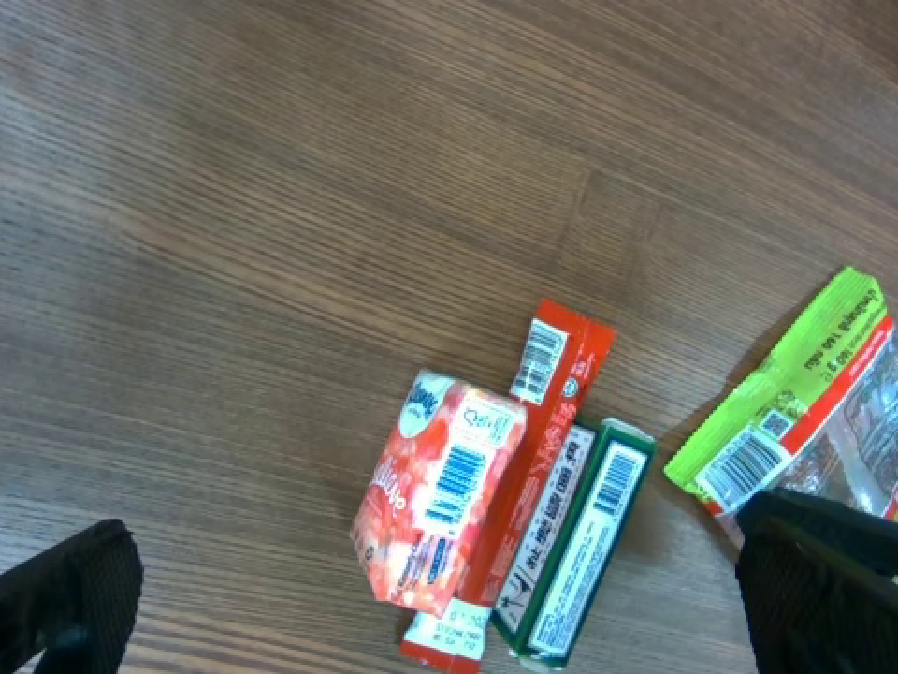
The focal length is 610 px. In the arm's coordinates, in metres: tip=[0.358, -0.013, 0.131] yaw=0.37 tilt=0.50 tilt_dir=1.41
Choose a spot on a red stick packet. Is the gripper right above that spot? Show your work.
Red stick packet: pixel (567, 345)
Going straight down, the gripper lands at: (341, 413)
Error right in the image ≈ 0.092 m
Error up in the image ≈ 0.027 m
Image right, in the arm's axes = (cos(yaw), sin(yaw)) = (cos(0.37), sin(0.37)) = (0.932, 0.362)
Image up, in the arm's axes = (-sin(yaw), cos(yaw)) = (-0.362, 0.932)
Move = error right · image right + error up · image up = 0.092 · (0.932, 0.362) + 0.027 · (-0.362, 0.932) = (0.076, 0.058) m
Target = tip + move = (0.358, -0.013) + (0.076, 0.058) = (0.434, 0.045) m
Distance to move = √(0.076² + 0.058²) = 0.096 m
Lined up (within 0.02 m)? 0.096 ≥ 0.02, so no
